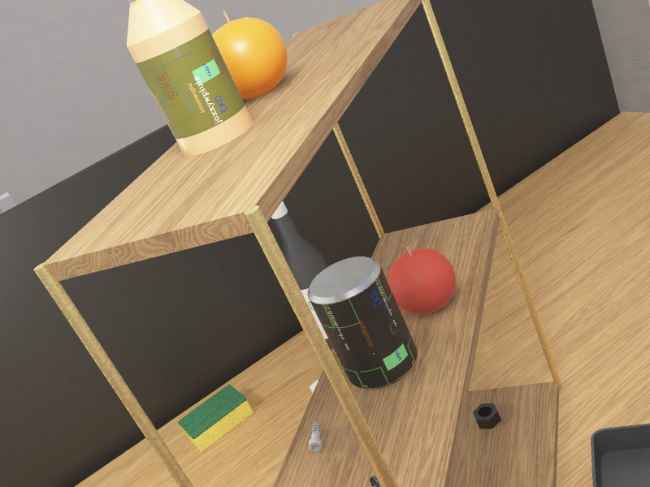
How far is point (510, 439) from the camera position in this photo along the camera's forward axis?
97.9 cm

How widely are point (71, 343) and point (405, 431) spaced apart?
834 mm

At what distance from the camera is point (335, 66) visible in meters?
0.624

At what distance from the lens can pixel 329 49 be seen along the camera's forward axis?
0.703 metres

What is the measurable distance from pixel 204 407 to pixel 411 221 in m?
0.588

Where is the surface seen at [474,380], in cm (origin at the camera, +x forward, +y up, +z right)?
(113.3, -21.1, 23.1)

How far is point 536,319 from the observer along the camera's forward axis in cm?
99.1

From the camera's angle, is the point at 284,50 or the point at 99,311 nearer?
the point at 284,50

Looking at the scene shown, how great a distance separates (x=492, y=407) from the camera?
1019mm

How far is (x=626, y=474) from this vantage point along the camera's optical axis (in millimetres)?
870

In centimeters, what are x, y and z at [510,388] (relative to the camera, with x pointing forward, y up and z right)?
(106.5, -21.0, 26.9)

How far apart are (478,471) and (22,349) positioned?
78.5 centimetres

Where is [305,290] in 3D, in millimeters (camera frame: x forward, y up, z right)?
(1290, -83, -34)

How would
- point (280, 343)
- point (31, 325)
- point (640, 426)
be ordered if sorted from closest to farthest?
point (640, 426) → point (31, 325) → point (280, 343)

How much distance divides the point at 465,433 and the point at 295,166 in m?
0.686

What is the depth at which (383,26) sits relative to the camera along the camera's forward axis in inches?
27.43

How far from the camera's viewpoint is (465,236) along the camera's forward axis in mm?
894

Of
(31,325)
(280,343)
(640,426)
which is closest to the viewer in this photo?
(640,426)

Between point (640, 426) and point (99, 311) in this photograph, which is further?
point (99, 311)

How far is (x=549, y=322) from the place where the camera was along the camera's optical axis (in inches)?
46.51

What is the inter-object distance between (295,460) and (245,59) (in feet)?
1.159

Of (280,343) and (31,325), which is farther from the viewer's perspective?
(280,343)

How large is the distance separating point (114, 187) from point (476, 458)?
2.442 feet
